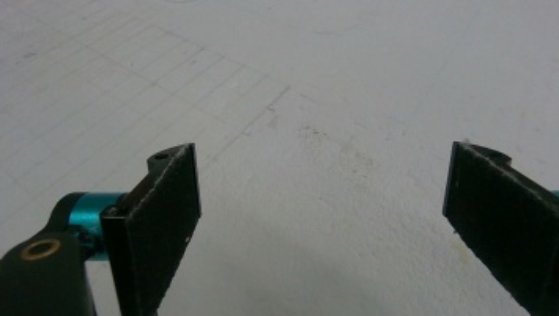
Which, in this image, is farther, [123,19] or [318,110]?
[123,19]

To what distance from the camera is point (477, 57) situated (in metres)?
0.233

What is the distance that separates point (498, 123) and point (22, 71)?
31.6 cm

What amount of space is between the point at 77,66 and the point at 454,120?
0.254 metres

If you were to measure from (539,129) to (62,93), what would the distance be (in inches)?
11.62

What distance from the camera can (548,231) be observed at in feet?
0.211

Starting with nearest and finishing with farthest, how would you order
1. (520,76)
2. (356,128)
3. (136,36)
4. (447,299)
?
(447,299) → (356,128) → (520,76) → (136,36)

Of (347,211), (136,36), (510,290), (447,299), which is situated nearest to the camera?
(510,290)

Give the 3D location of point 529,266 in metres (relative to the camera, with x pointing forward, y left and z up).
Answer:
(0.070, -0.052, -0.022)

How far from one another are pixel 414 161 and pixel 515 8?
19.3 centimetres

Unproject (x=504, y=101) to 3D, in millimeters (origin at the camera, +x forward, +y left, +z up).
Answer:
(205, -138, 35)

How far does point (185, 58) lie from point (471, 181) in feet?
0.689

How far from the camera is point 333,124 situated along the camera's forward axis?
0.199 m

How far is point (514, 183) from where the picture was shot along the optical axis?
0.074 m

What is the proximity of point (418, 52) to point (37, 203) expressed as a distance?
25.0 centimetres

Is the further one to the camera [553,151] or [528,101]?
[528,101]

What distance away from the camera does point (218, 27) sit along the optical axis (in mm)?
269

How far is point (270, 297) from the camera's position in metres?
0.141

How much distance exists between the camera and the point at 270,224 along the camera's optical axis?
162mm

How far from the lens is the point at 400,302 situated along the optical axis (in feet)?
0.452

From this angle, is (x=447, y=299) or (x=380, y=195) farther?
(x=380, y=195)

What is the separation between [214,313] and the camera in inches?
5.46

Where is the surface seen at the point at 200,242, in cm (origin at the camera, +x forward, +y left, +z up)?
(15.8, 3.6, -3.9)
